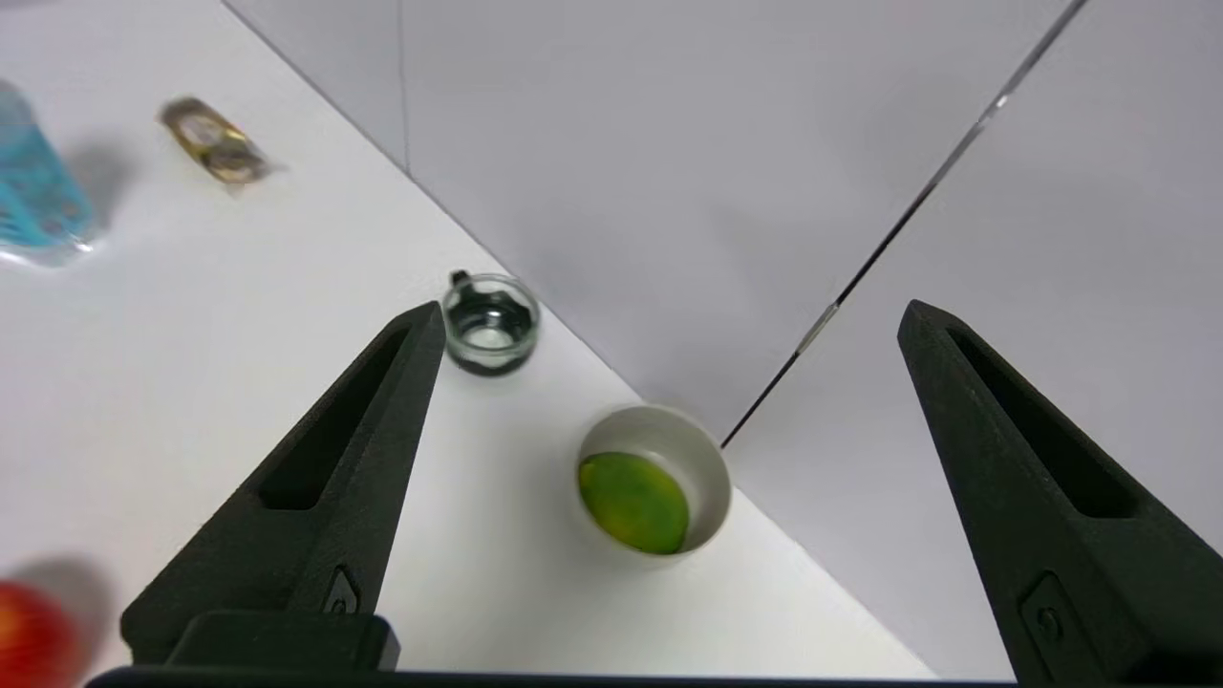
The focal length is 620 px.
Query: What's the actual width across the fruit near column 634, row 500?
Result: 9.2 cm
